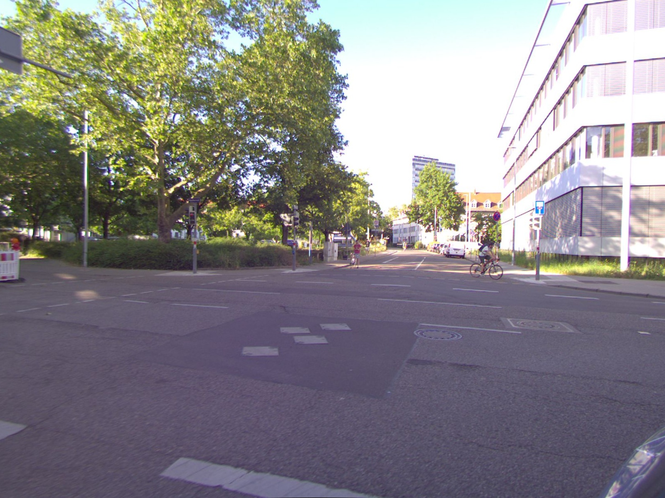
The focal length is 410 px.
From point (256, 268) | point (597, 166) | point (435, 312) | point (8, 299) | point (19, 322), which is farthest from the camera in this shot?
point (597, 166)

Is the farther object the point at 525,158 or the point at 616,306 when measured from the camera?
the point at 525,158

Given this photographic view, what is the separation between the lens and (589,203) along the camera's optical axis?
26755mm

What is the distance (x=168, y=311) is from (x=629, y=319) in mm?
9400

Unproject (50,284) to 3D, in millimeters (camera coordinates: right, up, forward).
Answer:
(-8898, -1094, 12677)

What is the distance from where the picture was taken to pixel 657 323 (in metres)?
8.31

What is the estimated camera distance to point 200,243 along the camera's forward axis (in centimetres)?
2256

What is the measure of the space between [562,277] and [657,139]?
18.8m

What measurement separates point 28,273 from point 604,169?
31.9 meters

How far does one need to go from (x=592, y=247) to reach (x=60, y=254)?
36.8 meters

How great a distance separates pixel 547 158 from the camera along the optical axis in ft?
125

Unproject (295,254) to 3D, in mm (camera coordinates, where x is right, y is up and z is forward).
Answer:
(-2498, -369, 27583)

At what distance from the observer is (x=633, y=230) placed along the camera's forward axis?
22.7m

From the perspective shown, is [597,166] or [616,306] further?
[597,166]

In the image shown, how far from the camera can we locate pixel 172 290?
39.2ft

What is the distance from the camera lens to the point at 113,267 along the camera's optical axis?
2125 cm

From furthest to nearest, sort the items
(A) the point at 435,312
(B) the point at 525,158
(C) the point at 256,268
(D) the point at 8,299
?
(B) the point at 525,158, (C) the point at 256,268, (D) the point at 8,299, (A) the point at 435,312

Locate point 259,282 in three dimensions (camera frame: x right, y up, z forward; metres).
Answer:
(-2.63, -1.17, 14.76)

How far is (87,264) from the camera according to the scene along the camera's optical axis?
865 inches

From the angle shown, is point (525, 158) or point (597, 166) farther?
point (525, 158)

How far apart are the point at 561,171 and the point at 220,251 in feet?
91.8

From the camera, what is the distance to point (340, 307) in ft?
30.1

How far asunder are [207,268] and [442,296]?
13.3 metres
